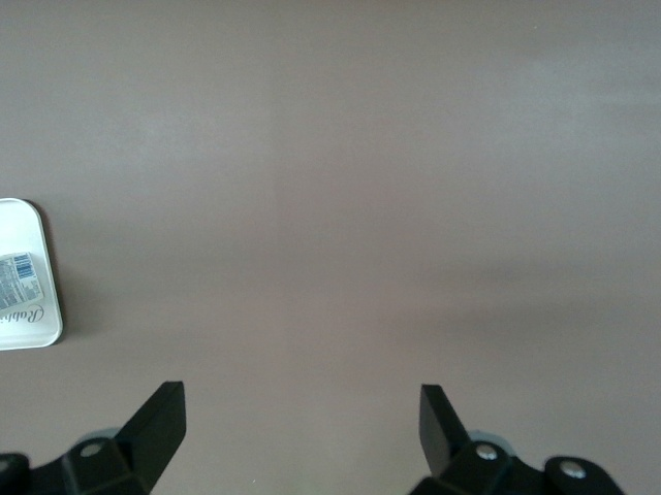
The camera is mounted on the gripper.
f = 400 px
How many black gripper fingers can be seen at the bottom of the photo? There are two black gripper fingers.
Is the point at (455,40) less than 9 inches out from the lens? no
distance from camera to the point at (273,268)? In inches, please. approximately 22.9 inches
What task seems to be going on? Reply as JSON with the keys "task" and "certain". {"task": "possibly moving to pick up the white object at the left edge", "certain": false}
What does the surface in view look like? A plain, smooth greyish-beige surface
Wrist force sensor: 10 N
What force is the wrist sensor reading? The wrist force sensor reads 10 N.
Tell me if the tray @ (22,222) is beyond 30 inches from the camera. no
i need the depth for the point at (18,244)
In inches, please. approximately 22.2 inches
